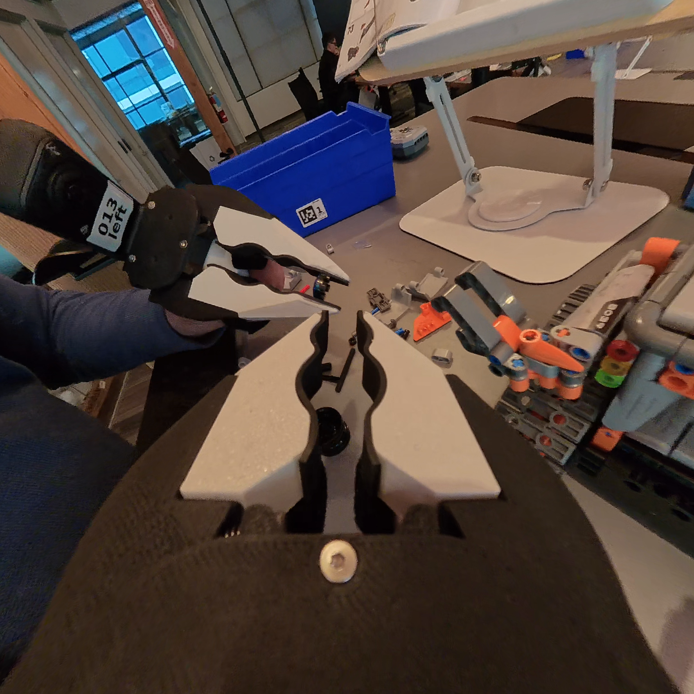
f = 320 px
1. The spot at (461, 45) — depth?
Roughly 23.8 centimetres.
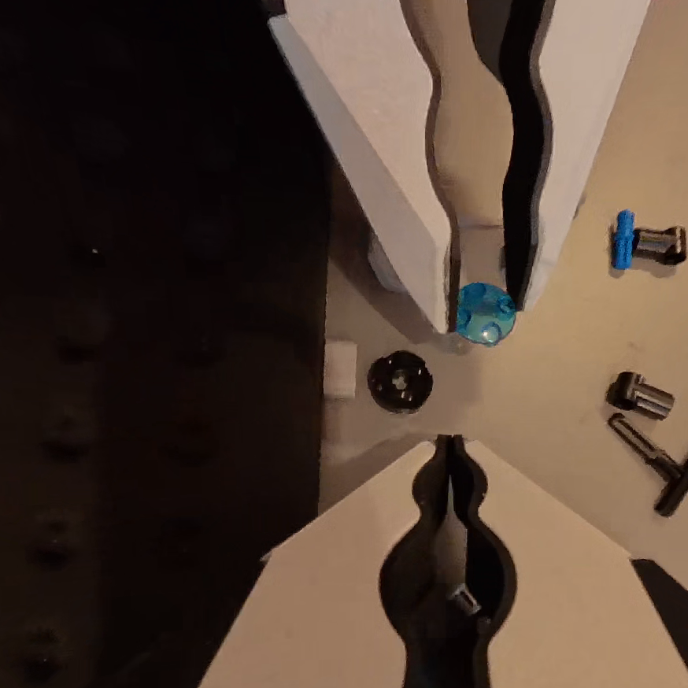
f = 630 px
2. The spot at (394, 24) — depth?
Roughly 11.9 centimetres.
